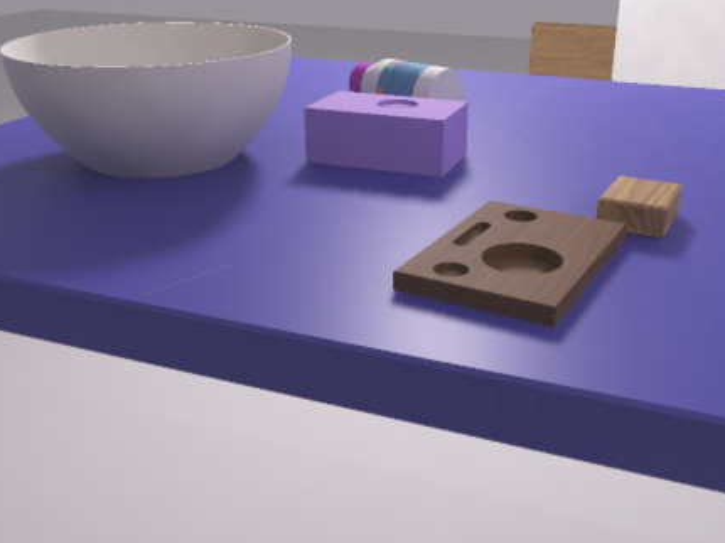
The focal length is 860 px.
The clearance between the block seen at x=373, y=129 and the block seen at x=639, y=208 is 10.6cm.
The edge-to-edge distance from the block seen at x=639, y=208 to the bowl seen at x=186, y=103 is 20.7cm.
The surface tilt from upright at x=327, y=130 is 0 deg.
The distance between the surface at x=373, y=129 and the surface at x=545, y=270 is 18.2cm.
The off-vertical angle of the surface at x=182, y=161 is 43 deg.
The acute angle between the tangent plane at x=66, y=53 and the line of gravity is 10 deg.
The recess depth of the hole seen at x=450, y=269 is 0.4cm.
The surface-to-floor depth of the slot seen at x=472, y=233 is 0.4cm.
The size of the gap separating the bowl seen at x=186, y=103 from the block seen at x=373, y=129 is 1.7cm.
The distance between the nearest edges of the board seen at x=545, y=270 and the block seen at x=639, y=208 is 0.8cm.
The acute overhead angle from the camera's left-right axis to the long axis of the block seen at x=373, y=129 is 22 deg.
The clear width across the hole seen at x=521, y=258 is 3.7cm.
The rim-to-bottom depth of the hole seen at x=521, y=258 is 0.8cm.
